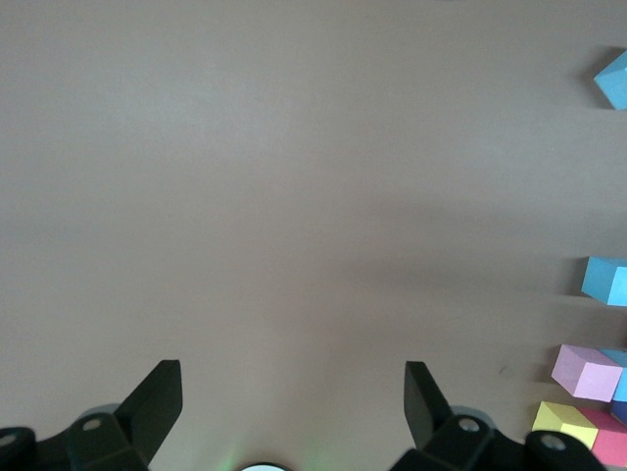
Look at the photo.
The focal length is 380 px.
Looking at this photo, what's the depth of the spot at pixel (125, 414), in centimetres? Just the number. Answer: 11.6
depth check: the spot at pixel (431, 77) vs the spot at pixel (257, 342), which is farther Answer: spot at pixel (257, 342)
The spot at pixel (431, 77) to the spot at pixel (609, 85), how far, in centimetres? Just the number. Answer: 25.0
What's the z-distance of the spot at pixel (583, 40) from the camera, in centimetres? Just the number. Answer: 54.3
